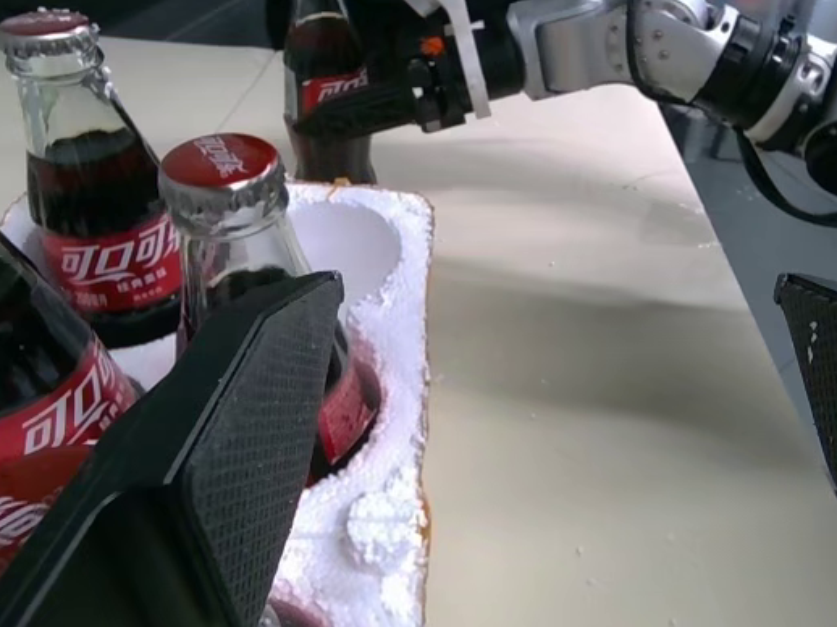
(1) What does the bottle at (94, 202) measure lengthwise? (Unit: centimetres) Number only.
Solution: 12.1
